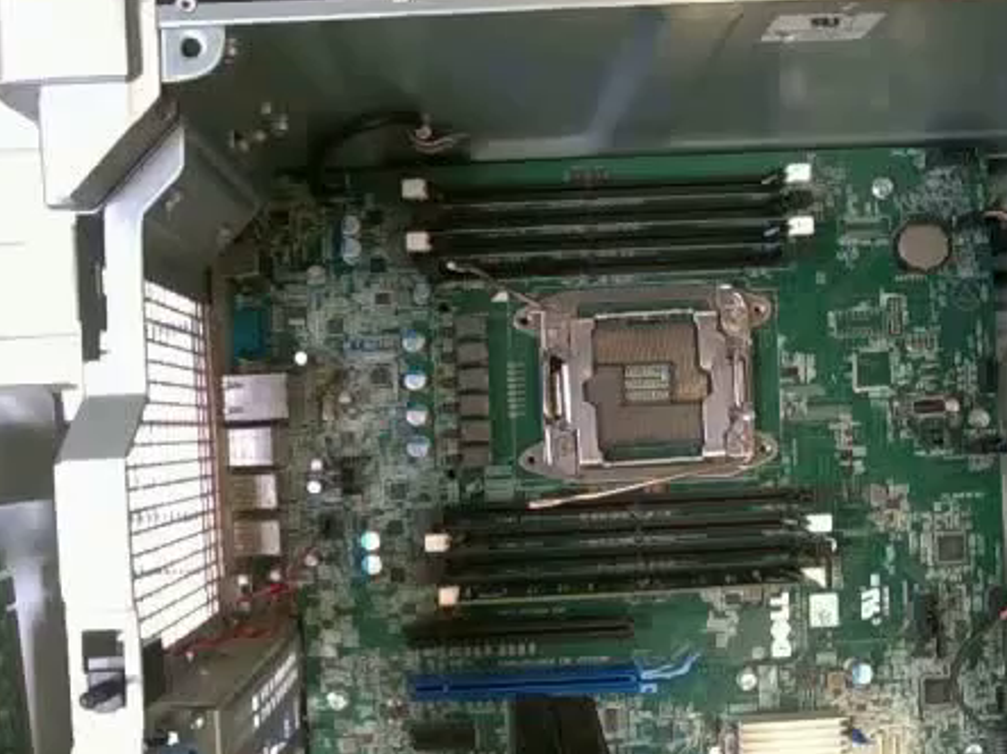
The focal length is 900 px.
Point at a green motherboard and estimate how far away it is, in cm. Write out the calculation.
Location: (769, 671)
Endpoints: (281, 514), (999, 501)
Span in the image = √((999 - 281)² + (514 - 501)²) = 718 px
Actual span ≈ 28.8 cm
Distance from the camera = focal length · actual span / span in the image = 900 · 28.8 / 718 = 36.1 cm
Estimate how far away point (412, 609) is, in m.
0.36
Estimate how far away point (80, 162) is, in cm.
20.9
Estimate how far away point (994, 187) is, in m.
0.36
